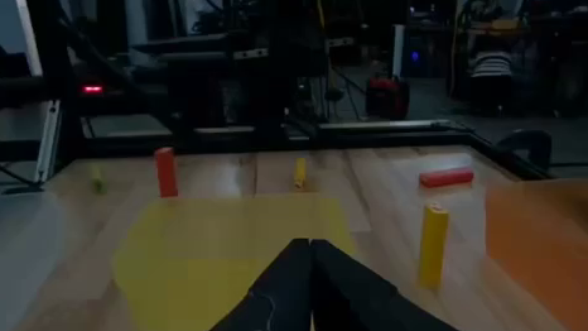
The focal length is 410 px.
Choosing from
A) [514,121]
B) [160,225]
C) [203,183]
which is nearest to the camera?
[160,225]

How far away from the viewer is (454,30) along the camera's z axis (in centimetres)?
463.3

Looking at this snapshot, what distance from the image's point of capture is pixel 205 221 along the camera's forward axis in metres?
0.387

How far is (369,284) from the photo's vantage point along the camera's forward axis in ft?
0.252

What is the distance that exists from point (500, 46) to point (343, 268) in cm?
508.8

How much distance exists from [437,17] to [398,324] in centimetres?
509.7

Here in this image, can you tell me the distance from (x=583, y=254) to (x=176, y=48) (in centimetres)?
97.5

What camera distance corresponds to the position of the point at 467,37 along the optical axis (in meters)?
4.608

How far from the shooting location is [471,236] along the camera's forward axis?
456 mm

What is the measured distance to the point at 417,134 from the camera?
776 millimetres

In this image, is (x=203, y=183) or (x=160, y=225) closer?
(x=160, y=225)

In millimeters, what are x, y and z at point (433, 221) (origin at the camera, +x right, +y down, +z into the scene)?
(122, 50, 364)

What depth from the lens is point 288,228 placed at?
0.392 meters

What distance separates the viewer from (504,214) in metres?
0.397

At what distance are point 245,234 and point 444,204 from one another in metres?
0.279

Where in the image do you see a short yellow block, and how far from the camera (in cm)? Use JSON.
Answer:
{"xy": [434, 245], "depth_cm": 36.7}

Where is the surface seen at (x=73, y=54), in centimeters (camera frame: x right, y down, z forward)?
(-37.3, -18.6, 67.8)

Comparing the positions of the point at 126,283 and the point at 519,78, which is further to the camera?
the point at 519,78
